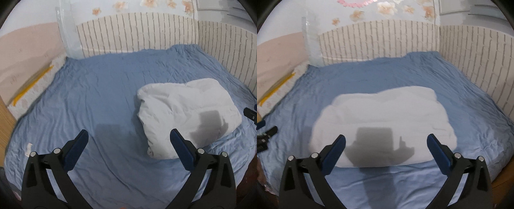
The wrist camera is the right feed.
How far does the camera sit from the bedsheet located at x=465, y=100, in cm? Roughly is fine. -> 58 cm
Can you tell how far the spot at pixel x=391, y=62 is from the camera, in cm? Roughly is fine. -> 113 cm
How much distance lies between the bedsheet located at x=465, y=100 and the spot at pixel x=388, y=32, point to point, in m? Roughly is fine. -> 1.17 m
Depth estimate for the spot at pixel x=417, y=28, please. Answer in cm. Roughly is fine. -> 96 cm
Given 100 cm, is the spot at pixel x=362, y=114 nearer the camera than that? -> yes
